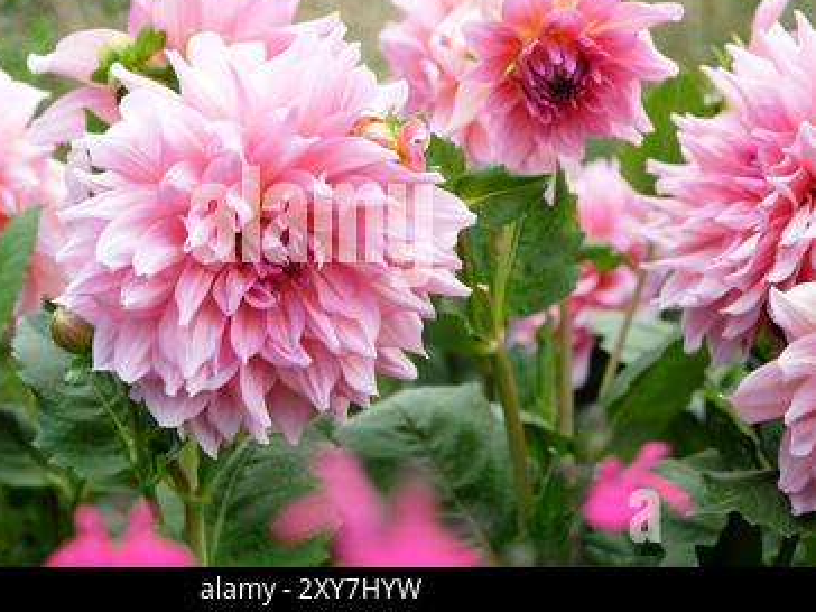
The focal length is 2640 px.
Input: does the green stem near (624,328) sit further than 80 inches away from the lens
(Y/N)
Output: N
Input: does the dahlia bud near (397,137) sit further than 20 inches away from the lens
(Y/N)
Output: Y
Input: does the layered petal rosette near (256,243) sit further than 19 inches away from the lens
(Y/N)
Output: Y
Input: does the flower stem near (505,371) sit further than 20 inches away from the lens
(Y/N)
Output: Y
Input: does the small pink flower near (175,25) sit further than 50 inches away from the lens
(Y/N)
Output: N
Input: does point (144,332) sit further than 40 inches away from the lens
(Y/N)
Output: N
